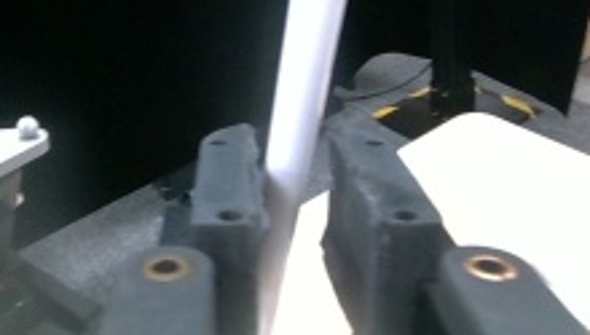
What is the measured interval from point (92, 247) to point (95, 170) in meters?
0.215

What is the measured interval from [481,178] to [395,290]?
469 mm

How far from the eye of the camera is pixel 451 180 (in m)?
0.529

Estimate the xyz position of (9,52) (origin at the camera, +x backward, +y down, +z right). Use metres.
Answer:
(-1.076, -0.225, -0.557)

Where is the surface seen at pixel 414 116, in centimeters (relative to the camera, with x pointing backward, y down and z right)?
(-175.2, -15.3, 34.7)

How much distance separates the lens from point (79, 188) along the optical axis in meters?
1.319

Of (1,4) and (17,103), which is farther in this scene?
(17,103)

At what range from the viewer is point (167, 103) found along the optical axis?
1.373 m

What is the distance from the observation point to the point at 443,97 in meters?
1.701

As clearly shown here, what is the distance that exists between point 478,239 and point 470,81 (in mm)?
1299

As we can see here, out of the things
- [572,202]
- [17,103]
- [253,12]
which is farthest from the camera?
[253,12]

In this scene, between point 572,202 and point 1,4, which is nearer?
point 572,202

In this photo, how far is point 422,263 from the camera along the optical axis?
3.13 inches

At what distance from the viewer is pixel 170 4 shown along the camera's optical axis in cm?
125.4

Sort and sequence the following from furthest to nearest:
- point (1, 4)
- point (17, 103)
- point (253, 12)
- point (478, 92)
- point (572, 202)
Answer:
point (478, 92) → point (253, 12) → point (17, 103) → point (1, 4) → point (572, 202)

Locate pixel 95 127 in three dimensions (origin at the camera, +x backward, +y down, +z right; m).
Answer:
(-1.274, -0.091, -0.452)

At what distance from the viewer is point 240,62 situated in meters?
1.455

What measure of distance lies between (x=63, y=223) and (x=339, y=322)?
1080 mm

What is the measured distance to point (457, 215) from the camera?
1.616 ft

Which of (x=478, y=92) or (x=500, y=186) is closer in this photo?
(x=500, y=186)

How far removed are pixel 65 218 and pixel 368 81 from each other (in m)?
0.946

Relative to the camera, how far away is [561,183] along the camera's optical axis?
50.6cm

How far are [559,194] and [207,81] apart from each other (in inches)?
41.08
